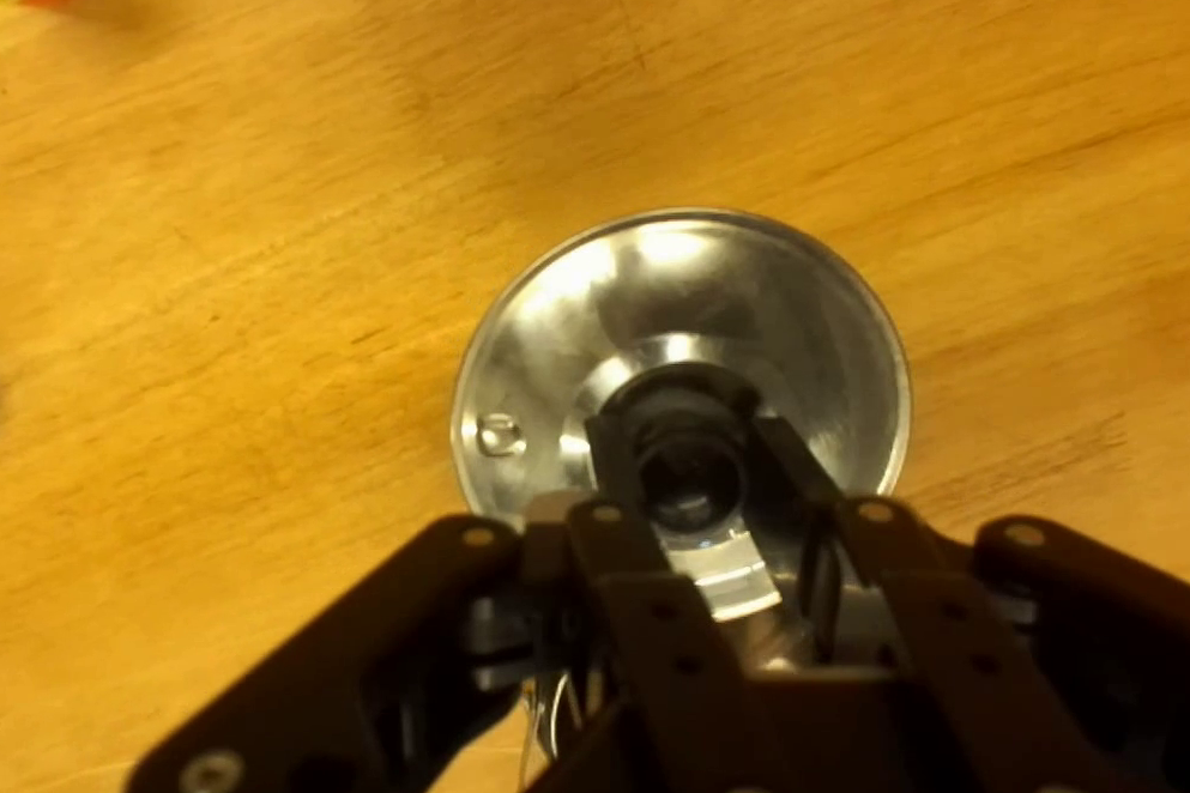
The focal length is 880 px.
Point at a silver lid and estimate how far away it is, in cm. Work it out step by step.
Position in the image: (684, 285)
Endpoints: (457, 377), (898, 340)
Size in the image = sqrt((898 - 457)^2 + (377 - 340)^2) = 443 px
Physical size: about 8.9 cm
Depth = focal length * physical size / size in the image = 880 * 8.9 / 443 = 17.7 cm
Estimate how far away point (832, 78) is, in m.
0.248
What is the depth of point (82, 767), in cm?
33.9
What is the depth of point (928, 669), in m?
0.088
